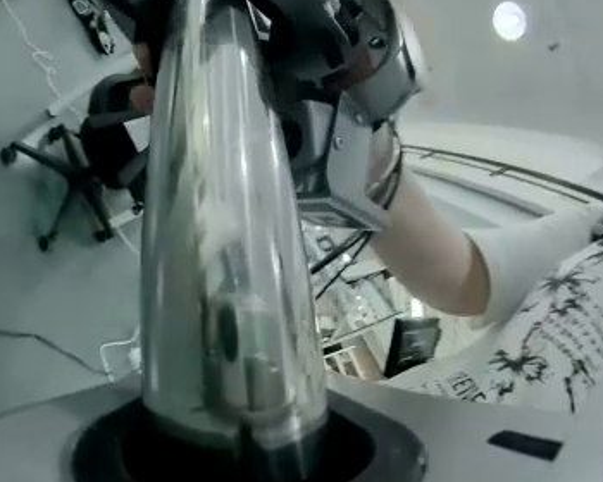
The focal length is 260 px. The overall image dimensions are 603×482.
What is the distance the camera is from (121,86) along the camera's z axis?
2.134 ft

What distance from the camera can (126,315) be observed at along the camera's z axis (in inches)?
43.16

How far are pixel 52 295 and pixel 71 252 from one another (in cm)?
24.2

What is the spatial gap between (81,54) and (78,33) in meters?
0.281

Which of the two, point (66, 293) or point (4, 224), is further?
point (66, 293)

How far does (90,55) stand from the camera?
1434mm

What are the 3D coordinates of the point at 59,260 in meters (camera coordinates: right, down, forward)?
(-0.961, 0.088, 0.765)

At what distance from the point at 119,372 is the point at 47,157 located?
3.241ft

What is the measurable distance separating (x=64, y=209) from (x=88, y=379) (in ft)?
2.295

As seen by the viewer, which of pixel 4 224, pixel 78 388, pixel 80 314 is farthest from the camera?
pixel 80 314

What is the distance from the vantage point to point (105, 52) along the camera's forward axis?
5.367 ft

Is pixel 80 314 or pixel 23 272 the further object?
pixel 80 314

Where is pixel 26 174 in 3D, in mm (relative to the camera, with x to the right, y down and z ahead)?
(-1098, -277, 675)

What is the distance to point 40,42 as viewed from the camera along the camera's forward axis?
0.820 meters

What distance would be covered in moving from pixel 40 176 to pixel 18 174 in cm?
12.8

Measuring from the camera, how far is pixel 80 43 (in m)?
1.289

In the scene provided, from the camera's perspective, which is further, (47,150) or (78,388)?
(47,150)

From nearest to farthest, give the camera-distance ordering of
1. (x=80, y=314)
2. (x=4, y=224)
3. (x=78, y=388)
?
(x=4, y=224) < (x=78, y=388) < (x=80, y=314)

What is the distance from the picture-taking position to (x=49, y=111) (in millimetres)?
865

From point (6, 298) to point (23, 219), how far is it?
32.8 centimetres

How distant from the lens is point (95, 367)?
775 mm

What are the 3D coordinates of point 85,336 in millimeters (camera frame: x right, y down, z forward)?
(-844, 401, 782)

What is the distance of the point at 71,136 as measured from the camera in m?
0.920
